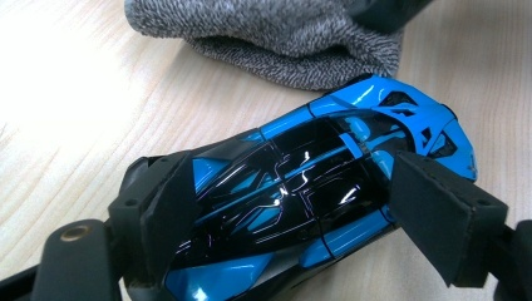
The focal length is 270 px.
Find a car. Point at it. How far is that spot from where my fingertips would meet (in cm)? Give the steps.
Where the fingertips would meet: at (289, 168), depth ≈ 11.4 cm
Car: at (290, 181), depth ≈ 9.3 cm
Ahead = object depth - fingertip depth = 9.3 - 11.4 = -2.1 cm
Right of the fingertips ≈ -0.1 cm
Down from the fingertips ≈ 0.3 cm
Distance = √(ahead² + right² + down²) = √((-2.1)² + (-0.1)² + 0.3²) = 2.1 cm
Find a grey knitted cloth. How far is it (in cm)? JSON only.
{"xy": [296, 40], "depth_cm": 14.3}
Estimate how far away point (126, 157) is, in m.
0.146
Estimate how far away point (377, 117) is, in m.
0.110
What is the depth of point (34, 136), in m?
0.156
